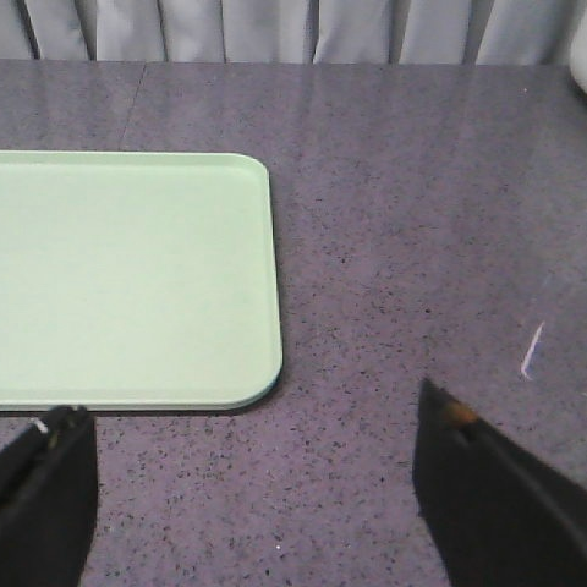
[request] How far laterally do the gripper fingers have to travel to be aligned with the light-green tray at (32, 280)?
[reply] Left 144 mm.
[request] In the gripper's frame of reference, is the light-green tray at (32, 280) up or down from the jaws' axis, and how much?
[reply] Down 72 mm.
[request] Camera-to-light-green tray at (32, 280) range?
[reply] 406 mm.
